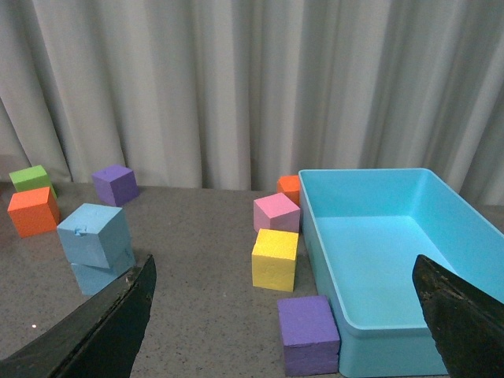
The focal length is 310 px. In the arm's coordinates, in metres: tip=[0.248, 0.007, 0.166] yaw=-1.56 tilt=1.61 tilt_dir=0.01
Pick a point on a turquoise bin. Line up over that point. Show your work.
Turquoise bin: at (315, 228)
Where the gripper would land: below the picture
Offset right in the picture ≈ 0.069 m
Offset up in the picture ≈ 0.262 m
Picture right, in the arm's axes = (cos(yaw), sin(yaw)) = (cos(-1.56), sin(-1.56)) = (0.011, -1.000)
Picture up, in the arm's axes = (-sin(yaw), cos(yaw)) = (1.000, 0.011)
Move = offset right * picture right + offset up * picture up = 0.069 * (0.011, -1.000) + 0.262 * (1.000, 0.011) = (0.263, -0.066) m
New position = tip + move = (0.248, 0.007) + (0.263, -0.066) = (0.511, -0.059) m
Length of the move = sqrt(0.263^2 + (-0.066)^2) = 0.271 m
Already lined up (within 0.02 m)? 0.271 >= 0.02, so no
